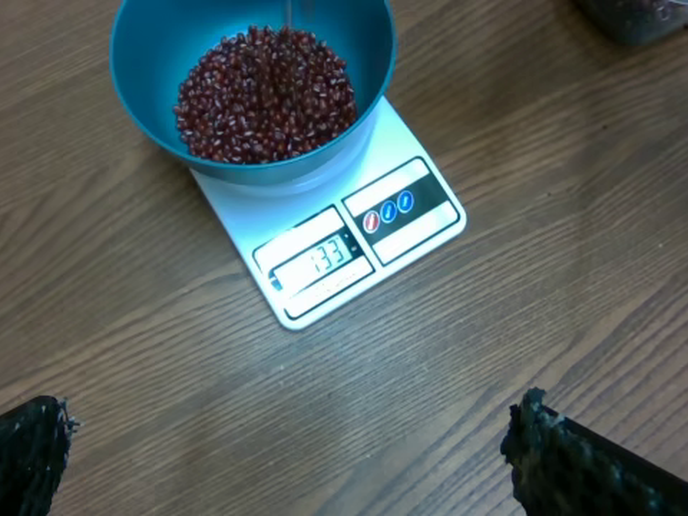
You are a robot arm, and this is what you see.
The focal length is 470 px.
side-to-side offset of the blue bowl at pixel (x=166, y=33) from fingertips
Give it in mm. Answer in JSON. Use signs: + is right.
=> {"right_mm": -85}
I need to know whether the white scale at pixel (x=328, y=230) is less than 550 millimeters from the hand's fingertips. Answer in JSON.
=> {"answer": true}
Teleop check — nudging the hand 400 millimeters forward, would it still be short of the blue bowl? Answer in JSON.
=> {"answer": false}
